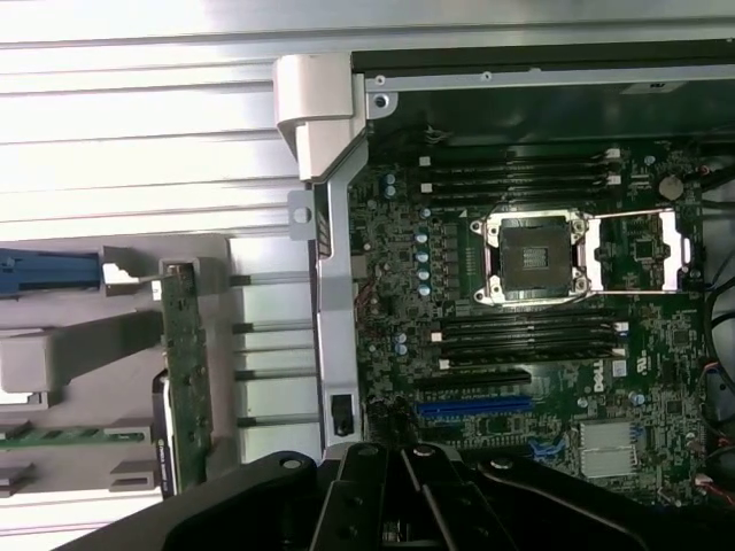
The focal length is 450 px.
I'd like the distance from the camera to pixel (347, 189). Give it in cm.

22.4

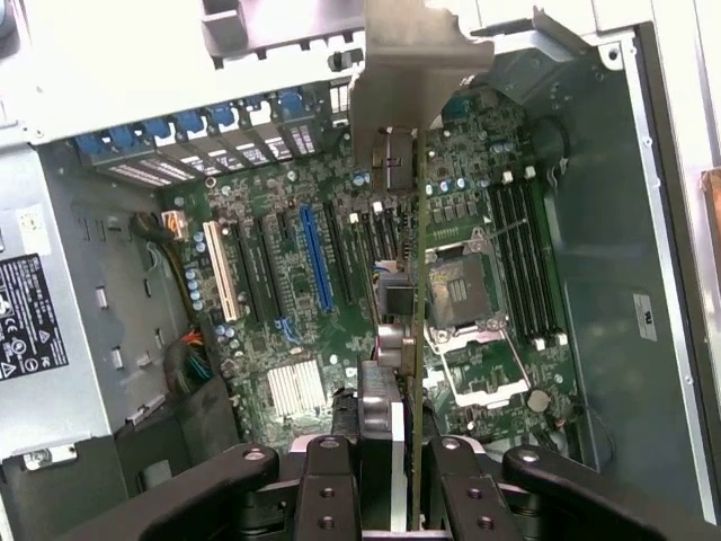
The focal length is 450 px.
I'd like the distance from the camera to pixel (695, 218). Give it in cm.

41.7

